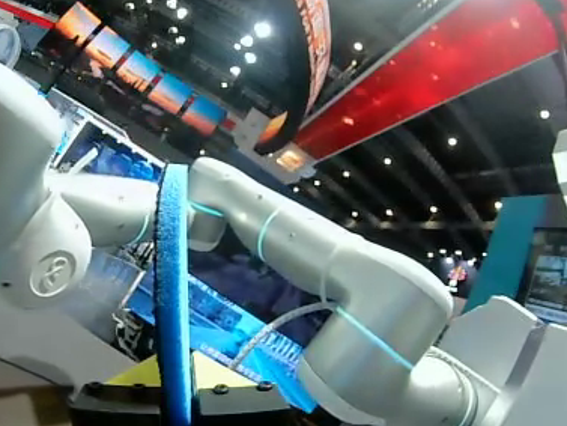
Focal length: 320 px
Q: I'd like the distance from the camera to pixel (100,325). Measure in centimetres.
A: The camera is 244.5 cm from pixel (100,325).
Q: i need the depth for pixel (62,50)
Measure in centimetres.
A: Estimated at 526.8 cm.
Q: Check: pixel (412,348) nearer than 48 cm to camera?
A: yep
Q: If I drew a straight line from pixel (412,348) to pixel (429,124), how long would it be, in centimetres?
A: approx 579.4 cm
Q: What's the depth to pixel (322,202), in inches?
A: Roughly 332.5 in from the viewpoint.
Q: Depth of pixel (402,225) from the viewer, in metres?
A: I'd say 8.020 m.
